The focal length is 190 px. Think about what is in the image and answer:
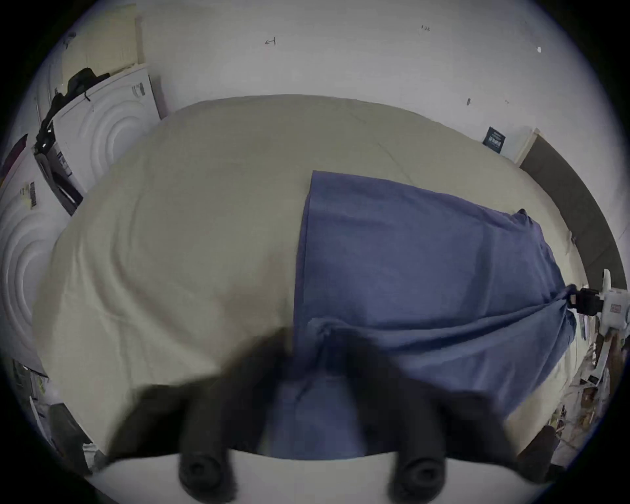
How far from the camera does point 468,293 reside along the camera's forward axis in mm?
165

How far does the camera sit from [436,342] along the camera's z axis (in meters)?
0.14

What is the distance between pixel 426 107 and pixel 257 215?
39.30 inches

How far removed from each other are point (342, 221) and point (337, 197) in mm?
33

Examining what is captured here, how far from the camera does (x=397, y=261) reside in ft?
0.58

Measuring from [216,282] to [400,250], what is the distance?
185mm

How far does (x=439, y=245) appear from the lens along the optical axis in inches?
7.56

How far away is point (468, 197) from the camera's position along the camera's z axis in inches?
10.30

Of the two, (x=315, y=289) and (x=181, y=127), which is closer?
(x=315, y=289)

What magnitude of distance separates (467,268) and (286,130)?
15.49 inches

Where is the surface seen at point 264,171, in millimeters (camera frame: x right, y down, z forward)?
(-71, -115, 241)

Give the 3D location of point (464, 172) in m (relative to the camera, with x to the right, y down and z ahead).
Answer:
(0.352, -0.189, 0.320)

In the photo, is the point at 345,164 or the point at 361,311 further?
the point at 345,164

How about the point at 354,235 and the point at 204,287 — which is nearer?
the point at 204,287

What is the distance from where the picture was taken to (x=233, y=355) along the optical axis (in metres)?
0.12

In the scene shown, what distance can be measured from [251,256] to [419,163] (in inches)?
13.30

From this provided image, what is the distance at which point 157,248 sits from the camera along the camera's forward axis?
0.546 ft

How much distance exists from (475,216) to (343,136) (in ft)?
0.94

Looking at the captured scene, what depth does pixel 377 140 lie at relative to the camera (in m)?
0.33

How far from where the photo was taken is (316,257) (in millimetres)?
172

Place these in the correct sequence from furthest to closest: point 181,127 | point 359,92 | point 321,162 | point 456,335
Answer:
point 359,92 > point 181,127 > point 321,162 > point 456,335

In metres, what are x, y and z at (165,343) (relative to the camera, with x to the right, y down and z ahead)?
(-0.136, 0.082, 0.119)

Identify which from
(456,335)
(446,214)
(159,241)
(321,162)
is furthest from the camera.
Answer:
(321,162)
